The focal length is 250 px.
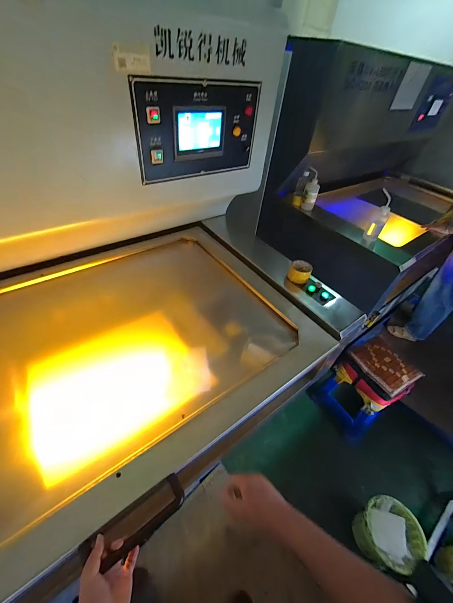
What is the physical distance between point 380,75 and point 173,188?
1.328 meters

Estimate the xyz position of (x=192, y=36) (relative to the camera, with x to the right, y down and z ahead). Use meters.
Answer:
(-0.084, -0.650, 0.621)

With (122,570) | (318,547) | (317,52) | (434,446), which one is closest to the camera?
(318,547)

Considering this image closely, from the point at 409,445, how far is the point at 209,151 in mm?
1893

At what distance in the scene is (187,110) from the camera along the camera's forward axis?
713 millimetres

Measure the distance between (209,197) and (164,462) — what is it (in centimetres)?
106.7

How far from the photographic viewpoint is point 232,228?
174.8cm

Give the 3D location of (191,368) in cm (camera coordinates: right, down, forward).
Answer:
(-12.4, 23.8, 89.6)

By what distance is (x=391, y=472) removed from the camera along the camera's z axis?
4.644ft

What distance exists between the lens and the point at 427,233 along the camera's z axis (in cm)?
148.2

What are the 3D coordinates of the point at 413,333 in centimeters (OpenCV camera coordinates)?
(142.1, 24.5, 192.2)

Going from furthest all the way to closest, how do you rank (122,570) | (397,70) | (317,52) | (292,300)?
1. (397,70)
2. (317,52)
3. (292,300)
4. (122,570)

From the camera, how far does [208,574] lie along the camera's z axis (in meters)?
0.973

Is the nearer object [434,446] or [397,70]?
[397,70]

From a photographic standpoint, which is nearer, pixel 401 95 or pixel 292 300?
pixel 292 300

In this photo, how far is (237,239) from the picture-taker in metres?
1.767

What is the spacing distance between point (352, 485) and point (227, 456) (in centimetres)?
71.4

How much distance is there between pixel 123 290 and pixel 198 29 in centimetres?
90.8

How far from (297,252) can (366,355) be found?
0.747 meters

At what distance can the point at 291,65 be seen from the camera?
1178 millimetres

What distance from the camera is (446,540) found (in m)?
1.286

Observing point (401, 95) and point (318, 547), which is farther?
point (401, 95)

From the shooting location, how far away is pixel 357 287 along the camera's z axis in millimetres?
1398
